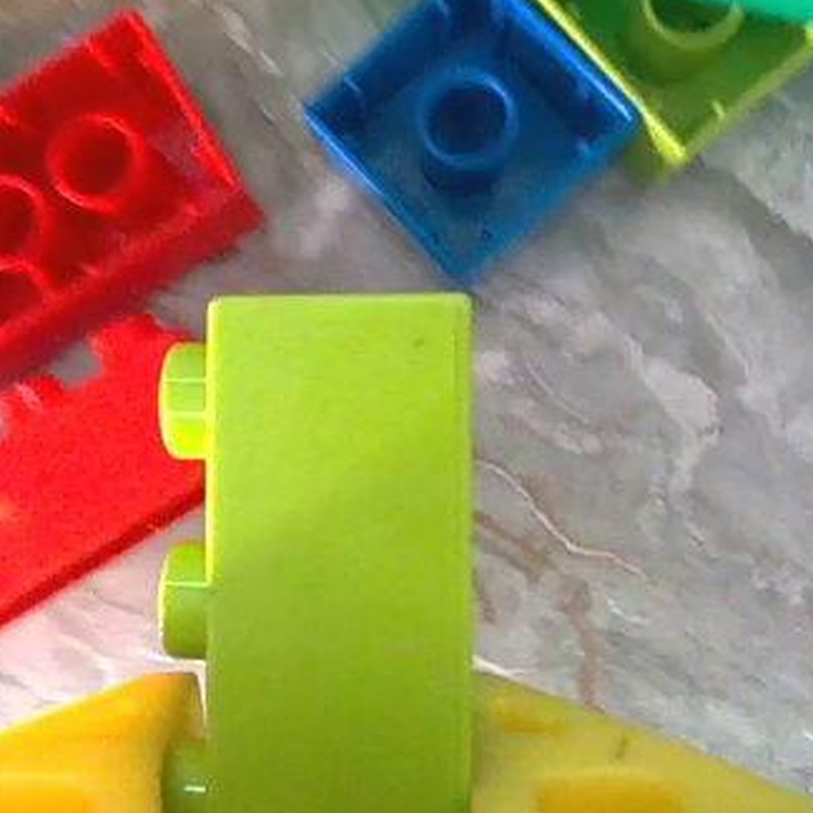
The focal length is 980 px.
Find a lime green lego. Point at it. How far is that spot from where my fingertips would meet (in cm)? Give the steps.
Where the fingertips would meet: at (318, 726), depth ≈ 9.3 cm
Lime green lego: at (322, 804), depth ≈ 6.7 cm
Forward = object depth - fingertip depth = 6.7 - 9.3 = -2.6 cm
Right of the fingertips ≈ 0.0 cm
Down from the fingertips ≈ -0.4 cm
Total distance = √(forward² + right² + down²) = √((-2.6)² + 0.0² + (-0.4)²) = 2.6 cm
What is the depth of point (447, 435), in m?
0.068
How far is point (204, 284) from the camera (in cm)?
15.5
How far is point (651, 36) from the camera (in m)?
0.127
